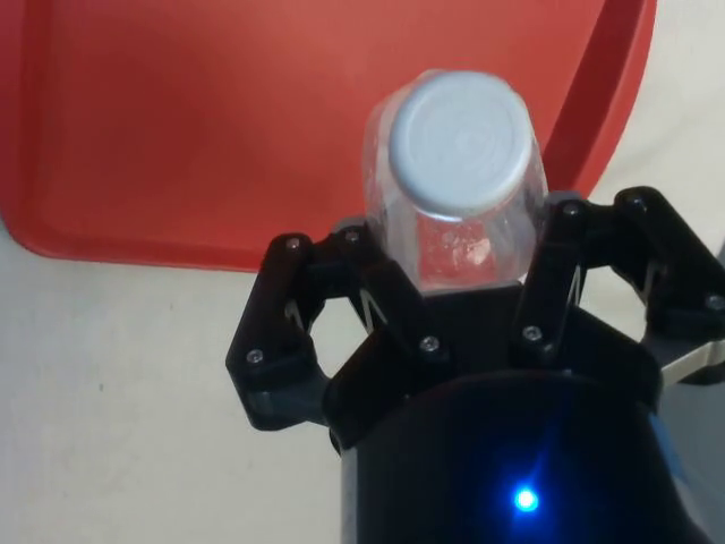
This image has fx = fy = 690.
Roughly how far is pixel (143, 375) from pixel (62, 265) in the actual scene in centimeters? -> 9.3
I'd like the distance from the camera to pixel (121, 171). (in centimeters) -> 38.0
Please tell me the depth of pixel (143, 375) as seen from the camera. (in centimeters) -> 44.8
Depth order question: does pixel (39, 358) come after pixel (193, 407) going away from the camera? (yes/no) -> No
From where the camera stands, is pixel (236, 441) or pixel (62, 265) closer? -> pixel (62, 265)
